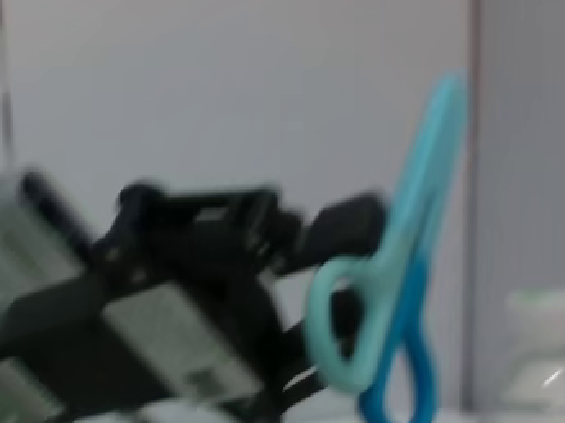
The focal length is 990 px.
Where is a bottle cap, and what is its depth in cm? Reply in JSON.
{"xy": [546, 318], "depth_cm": 38.5}
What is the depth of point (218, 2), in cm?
80.4
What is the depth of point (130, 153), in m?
0.817
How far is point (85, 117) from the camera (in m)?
0.804
